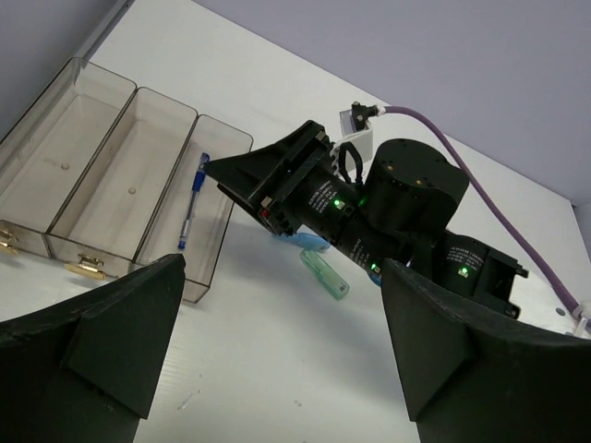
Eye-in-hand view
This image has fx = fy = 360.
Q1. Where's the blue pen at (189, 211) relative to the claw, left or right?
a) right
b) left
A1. b)

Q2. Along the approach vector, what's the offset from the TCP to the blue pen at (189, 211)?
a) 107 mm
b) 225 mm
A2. b)

